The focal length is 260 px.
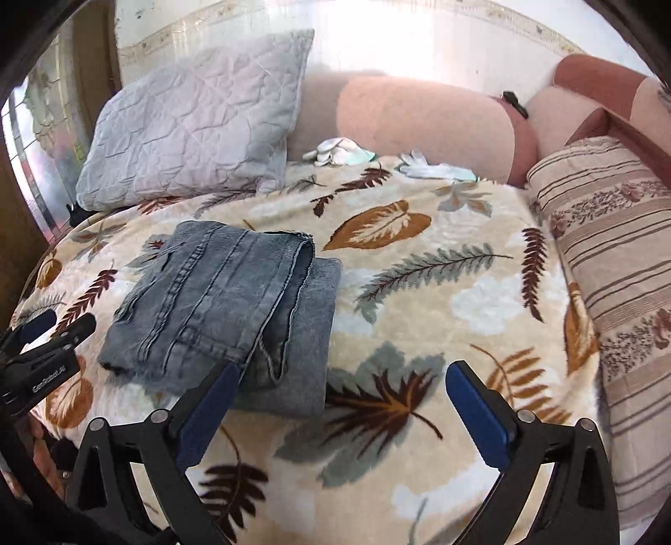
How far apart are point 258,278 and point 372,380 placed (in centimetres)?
14.4

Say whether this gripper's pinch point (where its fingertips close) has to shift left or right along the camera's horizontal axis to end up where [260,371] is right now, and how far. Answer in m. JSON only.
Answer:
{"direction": "left", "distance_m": 0.063}

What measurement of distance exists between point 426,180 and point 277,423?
1.607 ft

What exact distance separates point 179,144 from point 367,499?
0.581 meters

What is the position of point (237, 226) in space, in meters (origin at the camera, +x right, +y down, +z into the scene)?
(-0.159, -0.096, 0.375)

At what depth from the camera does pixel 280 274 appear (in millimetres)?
251

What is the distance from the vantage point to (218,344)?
188 mm

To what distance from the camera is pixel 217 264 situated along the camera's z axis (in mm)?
234

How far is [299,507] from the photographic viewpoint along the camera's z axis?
14.9 cm

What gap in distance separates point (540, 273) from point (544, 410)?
220mm

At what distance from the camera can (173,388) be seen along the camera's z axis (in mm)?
192

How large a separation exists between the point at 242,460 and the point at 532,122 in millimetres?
967

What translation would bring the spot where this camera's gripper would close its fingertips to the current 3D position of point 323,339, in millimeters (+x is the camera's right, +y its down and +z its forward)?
(-15, 7, 87)

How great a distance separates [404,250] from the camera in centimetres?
34.3

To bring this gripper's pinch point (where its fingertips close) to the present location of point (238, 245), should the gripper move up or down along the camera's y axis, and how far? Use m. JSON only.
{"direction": "up", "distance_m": 0.079}

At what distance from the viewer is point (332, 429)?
0.644 ft

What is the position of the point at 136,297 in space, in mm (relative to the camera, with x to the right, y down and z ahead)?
(-198, 10, 196)

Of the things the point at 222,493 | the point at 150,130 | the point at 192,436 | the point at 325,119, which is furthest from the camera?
the point at 325,119

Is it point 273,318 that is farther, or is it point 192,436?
point 273,318

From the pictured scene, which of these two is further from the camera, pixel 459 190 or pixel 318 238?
pixel 459 190

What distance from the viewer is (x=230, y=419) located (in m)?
0.195

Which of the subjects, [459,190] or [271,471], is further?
[459,190]

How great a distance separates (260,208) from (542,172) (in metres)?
0.587

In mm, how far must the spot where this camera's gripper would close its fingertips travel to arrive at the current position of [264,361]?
94

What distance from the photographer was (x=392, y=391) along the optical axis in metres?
0.221

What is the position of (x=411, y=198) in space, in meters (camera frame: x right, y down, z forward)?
(0.124, -0.155, 0.423)

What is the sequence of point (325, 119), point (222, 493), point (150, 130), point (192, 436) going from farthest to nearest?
point (325, 119)
point (150, 130)
point (222, 493)
point (192, 436)
